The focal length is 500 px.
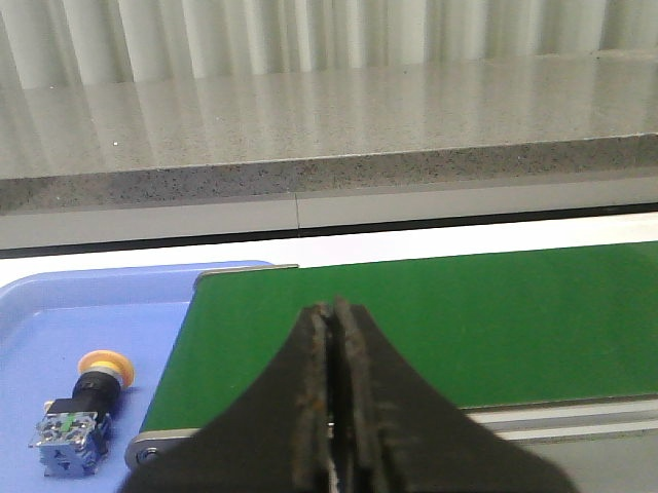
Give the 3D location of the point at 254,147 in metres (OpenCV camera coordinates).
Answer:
(-0.088, -0.089, 0.589)

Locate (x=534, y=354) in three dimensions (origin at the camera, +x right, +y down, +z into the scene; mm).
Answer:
(113, 73, 281)

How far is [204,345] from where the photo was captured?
0.311 meters

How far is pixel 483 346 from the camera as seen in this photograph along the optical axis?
291 millimetres

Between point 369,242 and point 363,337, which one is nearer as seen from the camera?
point 363,337

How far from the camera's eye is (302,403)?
0.070 metres

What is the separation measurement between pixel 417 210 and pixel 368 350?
50.3 cm

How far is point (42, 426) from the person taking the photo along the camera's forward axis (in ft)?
1.021

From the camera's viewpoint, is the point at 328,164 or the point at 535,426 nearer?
the point at 535,426

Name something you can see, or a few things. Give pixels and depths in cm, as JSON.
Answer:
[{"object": "green conveyor belt", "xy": [463, 319], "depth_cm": 31.4}, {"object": "button", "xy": [83, 412], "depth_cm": 31.7}, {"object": "blue tray", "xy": [62, 309], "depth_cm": 47.2}]

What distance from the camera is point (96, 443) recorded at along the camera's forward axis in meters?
0.314

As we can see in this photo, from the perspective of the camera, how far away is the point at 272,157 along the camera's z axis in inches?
21.61

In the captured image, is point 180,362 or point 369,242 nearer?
point 180,362

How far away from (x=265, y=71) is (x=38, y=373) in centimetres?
80.3

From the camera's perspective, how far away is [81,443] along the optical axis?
0.301 m

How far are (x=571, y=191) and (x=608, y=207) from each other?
0.173 feet

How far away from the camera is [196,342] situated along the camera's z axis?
0.315m
